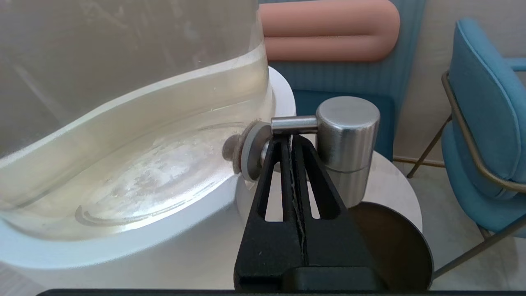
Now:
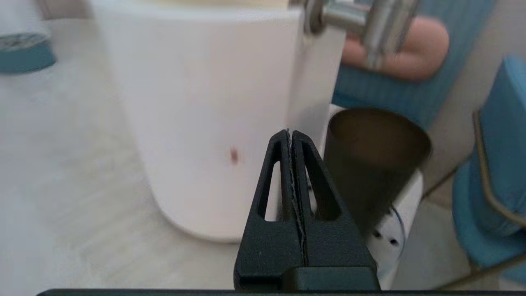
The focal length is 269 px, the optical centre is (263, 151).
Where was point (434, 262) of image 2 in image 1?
[444, 227]
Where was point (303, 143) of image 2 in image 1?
on the gripper
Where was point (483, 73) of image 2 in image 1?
[439, 36]
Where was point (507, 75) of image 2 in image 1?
[464, 42]
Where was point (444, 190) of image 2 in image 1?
[435, 153]
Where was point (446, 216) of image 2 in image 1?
[443, 176]
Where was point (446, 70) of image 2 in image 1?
[404, 42]
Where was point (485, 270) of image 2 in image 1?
[496, 235]
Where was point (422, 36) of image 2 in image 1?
[371, 16]
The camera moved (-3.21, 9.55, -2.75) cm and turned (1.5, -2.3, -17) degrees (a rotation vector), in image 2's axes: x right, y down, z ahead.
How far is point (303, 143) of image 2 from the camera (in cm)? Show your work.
In image 1: it moves with the camera, so can't triangulate
Depth ≈ 12.6 cm
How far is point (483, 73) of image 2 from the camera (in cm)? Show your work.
In image 1: (439, 36)
Lens distortion: small
Without the rotation = (439, 36) rotated by (-1.5, 2.3, 17) degrees = (479, 100)
Parallax in y = 100 - 73 = 27 px
Pixels from centre = 100 - 151 = -51 px
Depth = (focal length × move down - pixels from centre × move ahead) / parallax = (269 × 9.55 - (-51) × (-2.75)) / 27 = (2568.95 - 140.25) / 27 = 2428.7 / 27 = 90.0 cm
